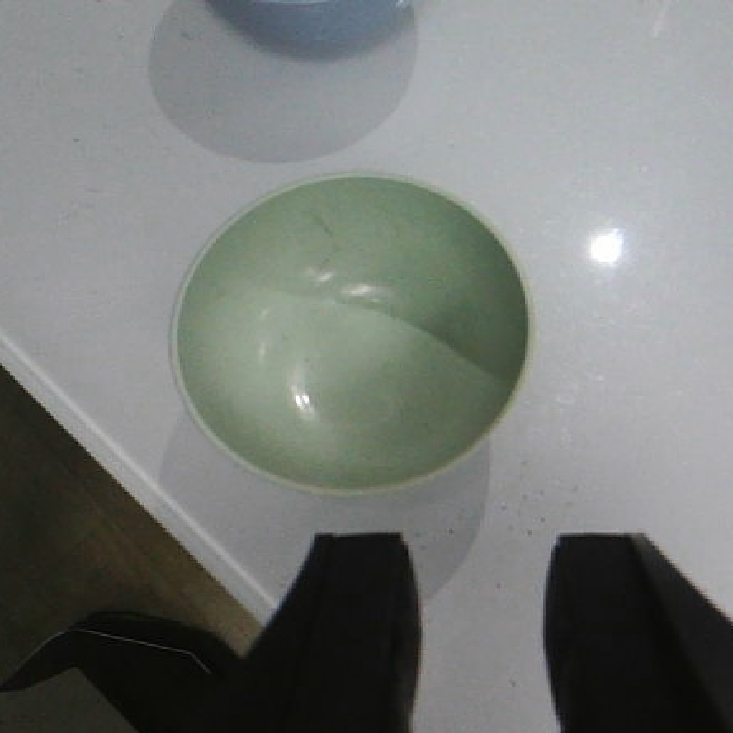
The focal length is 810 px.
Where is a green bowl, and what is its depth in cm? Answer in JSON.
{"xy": [352, 321], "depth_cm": 36.2}
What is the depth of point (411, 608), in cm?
10.5
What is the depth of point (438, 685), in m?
0.312
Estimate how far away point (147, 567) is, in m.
1.139
